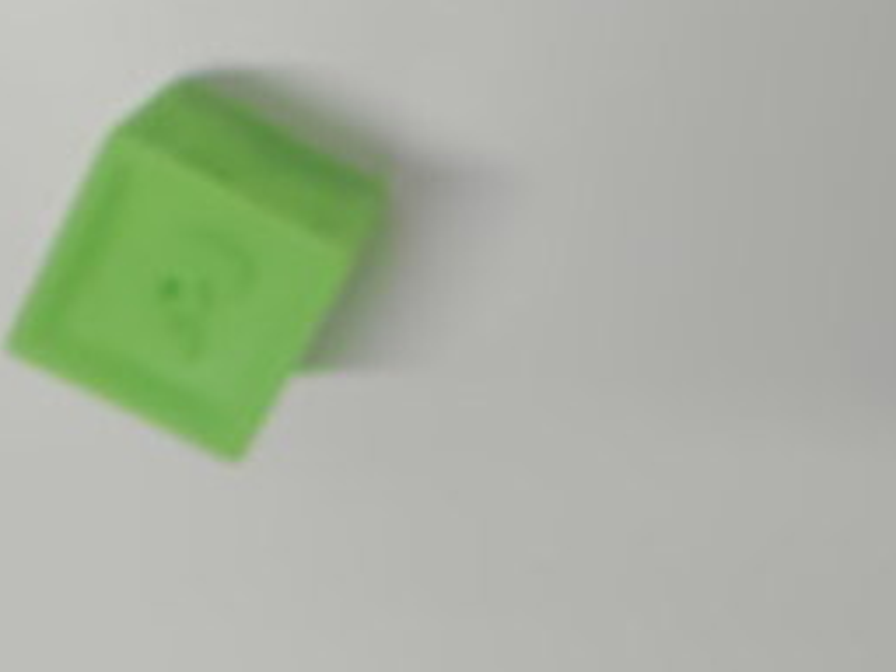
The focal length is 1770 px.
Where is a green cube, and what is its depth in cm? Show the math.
Location: (211, 243)
Opposite edges: (130, 407), (271, 125)
Size in the image = √((271 - 130)² + (407 - 125)²) = 315 px
Actual size ≈ 7.1 cm
Distance from the camera = focal length × actual size / size in the image = 1770 × 7.1 / 315 = 39.9 cm
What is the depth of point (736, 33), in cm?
40.6
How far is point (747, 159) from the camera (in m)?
0.416
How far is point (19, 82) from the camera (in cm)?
40.6
